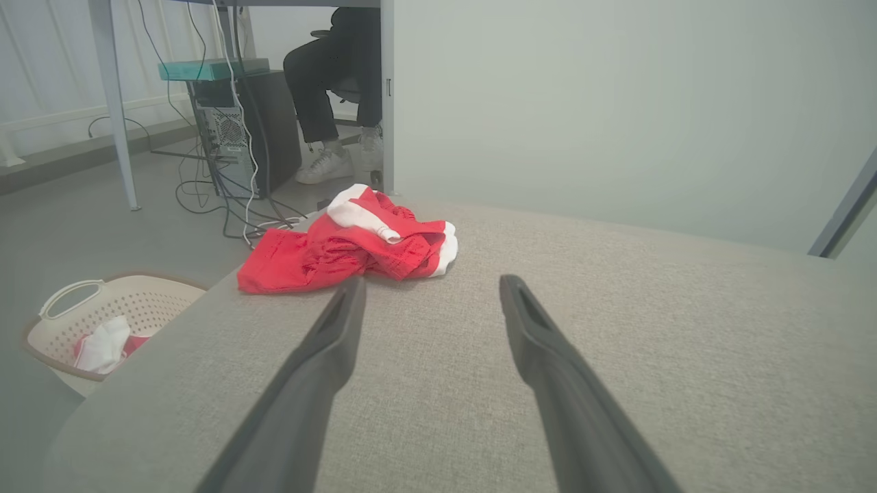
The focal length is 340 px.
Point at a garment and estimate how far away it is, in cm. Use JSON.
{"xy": [366, 237], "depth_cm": 30.5}
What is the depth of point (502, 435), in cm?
20.6
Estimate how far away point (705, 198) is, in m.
0.699
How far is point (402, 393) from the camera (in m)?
0.227
